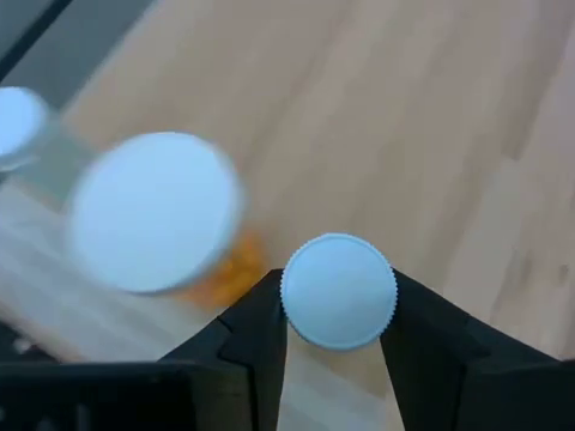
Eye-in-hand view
(1) Checking: how far is the white cap seen at (338,291) from my camera right now? (in meters) Leave out the unit.
Solution: 0.084
(2) Tell me if the orange bottle seen at (155,228) is farther away than the point at (152,347).
Solution: No
(3) Estimate depth: the point at (84,36). (in meters) Leave out the unit.
Solution: 1.500
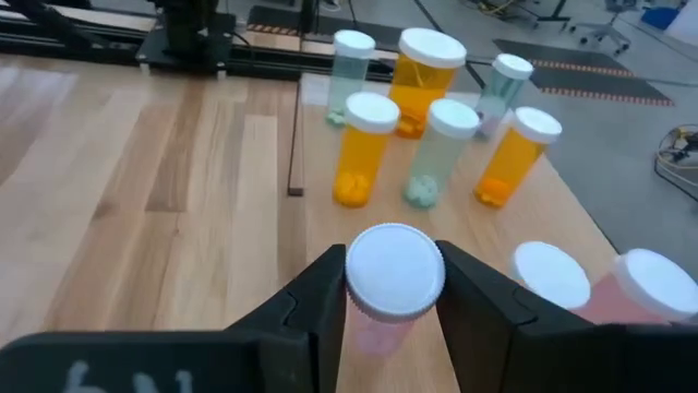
(4) Checking: how far is the point at (443,66) from my camera right now? (in meters) Leave out the unit.
Solution: 0.228
(5) Tell me if the point at (77,67) is farther away than the white cap seen at (395,271).
Solution: Yes
(6) Estimate depth: the shelf board seen at (479,236). (in meters) Leave out the unit.
Solution: 0.212
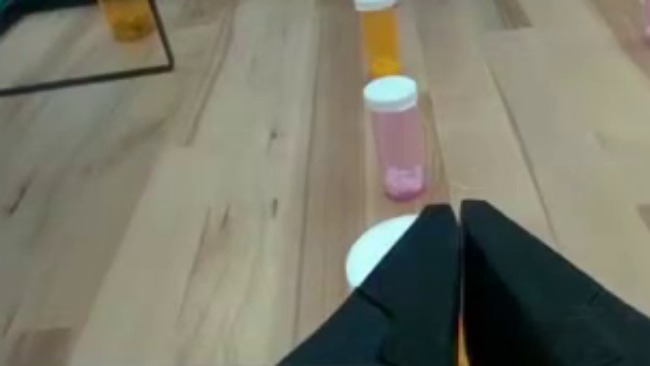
(7) Checking: how far is the bottles seen at (392,134) from my camera right now? (in meters) Leave out the unit.
Solution: 0.345
(8) Tell me if the point at (601,224) is farther away than the point at (59,246).
Solution: No
(9) Estimate depth: the point at (50,352). (in meters) Leave out the unit.
Solution: 0.327
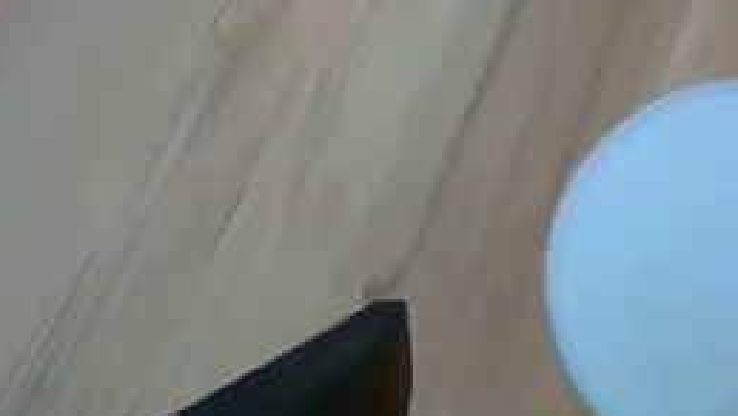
(10) Checking: how far is the point at (448,312) from my camera right now? (in meters) Leave out the unit.
Solution: 0.161
(11) Estimate depth: the point at (95,4). (in meters) Leave out the unit.
Solution: 0.199
